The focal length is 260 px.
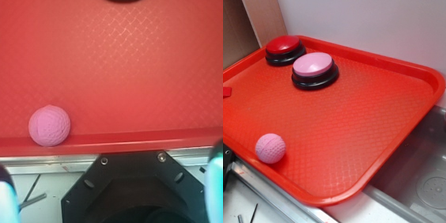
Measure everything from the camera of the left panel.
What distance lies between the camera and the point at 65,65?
0.942ft

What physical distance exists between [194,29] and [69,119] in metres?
0.172

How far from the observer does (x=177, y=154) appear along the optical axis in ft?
0.955

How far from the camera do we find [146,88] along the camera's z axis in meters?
0.289

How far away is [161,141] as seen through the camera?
28.0cm

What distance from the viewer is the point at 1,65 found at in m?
0.286

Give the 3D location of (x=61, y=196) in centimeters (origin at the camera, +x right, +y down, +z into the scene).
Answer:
(-5.5, 9.3, 29.4)

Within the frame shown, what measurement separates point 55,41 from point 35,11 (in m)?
0.042

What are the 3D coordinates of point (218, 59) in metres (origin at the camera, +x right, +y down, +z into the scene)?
(0.122, -0.058, 0.288)

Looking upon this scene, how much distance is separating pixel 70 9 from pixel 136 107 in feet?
0.435

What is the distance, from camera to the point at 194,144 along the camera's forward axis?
281 millimetres

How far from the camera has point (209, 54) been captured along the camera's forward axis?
0.288 metres

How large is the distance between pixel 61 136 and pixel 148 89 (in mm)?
106

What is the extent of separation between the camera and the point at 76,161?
290mm

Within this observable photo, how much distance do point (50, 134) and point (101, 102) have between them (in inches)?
2.62

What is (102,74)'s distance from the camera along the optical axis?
28.8cm

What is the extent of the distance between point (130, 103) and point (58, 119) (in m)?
0.081

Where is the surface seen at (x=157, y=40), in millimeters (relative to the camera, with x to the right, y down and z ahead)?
(51, -79, 287)
